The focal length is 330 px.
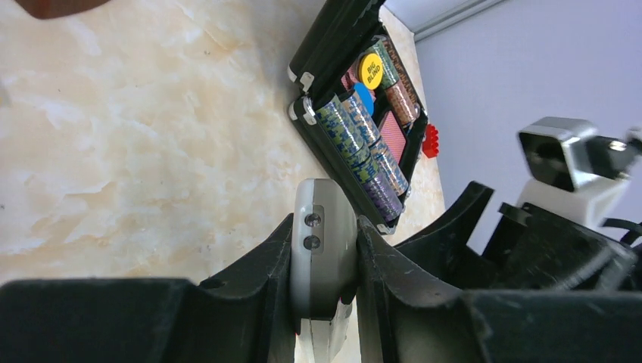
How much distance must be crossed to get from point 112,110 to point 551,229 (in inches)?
11.43

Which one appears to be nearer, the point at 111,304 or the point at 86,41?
the point at 111,304

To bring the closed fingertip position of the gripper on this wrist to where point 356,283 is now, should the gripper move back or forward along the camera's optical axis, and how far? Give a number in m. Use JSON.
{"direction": "back", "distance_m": 0.042}

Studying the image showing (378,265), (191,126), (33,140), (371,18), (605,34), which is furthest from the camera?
(605,34)

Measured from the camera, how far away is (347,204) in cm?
11.4

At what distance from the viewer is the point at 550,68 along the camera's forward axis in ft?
2.129

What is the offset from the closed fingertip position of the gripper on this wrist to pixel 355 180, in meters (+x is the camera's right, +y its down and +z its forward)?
(0.034, -0.021, 0.233)

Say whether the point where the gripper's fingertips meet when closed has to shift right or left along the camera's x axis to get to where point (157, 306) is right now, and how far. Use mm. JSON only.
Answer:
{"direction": "left", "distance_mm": 17}

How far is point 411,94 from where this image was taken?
56.6 cm

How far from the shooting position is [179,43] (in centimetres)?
27.3

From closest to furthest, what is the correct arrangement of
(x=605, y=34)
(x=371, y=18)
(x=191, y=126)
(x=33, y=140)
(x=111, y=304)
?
(x=111, y=304) → (x=33, y=140) → (x=191, y=126) → (x=371, y=18) → (x=605, y=34)

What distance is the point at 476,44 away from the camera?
2.441ft

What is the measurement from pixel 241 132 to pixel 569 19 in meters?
0.699

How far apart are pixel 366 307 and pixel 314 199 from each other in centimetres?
3.8

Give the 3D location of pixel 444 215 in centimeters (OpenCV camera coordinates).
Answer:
(9.6, 2.7, 26.4)

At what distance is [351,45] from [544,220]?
1.091ft

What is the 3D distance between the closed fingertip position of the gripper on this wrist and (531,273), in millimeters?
121

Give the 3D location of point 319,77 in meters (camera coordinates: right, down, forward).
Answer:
(-0.007, -0.110, 0.346)

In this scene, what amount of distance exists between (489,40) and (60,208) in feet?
2.688

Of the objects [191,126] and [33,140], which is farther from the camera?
[191,126]

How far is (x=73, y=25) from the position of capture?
0.214 meters

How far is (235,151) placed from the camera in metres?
0.298

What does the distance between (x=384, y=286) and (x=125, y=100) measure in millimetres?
236

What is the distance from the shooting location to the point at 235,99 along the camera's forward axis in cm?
30.9

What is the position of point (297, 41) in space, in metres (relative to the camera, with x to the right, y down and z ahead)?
(-0.035, -0.174, 0.405)

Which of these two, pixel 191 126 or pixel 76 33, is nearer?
pixel 76 33

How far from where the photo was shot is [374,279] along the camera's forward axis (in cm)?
7.9
